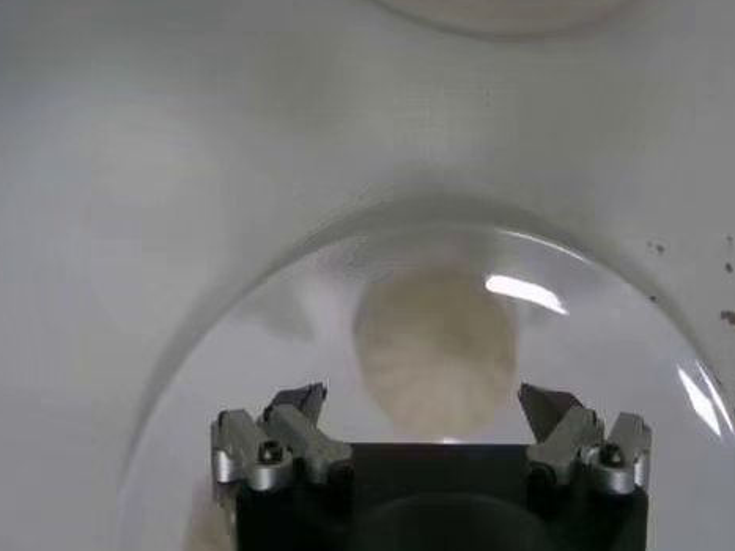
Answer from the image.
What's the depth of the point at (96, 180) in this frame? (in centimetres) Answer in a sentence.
The scene depth at the point at (96, 180) is 28.4 centimetres.
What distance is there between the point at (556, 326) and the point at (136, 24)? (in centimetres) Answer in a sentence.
The straight-line distance between the point at (556, 326) and the point at (136, 24) is 28.8 centimetres.
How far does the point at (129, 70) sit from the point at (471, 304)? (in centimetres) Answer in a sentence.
The distance separating the point at (471, 304) and the point at (129, 70) is roughly 22.8 centimetres.
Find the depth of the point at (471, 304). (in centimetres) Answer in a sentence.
The z-distance from the camera to the point at (471, 304) is 27.0 centimetres.
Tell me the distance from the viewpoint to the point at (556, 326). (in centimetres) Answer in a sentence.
Seen from the camera, the point at (556, 326) lies at a depth of 27.2 centimetres.
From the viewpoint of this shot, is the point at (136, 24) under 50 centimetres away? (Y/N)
Y
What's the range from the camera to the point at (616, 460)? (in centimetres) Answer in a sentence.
The point at (616, 460) appears at a camera distance of 14.6 centimetres.
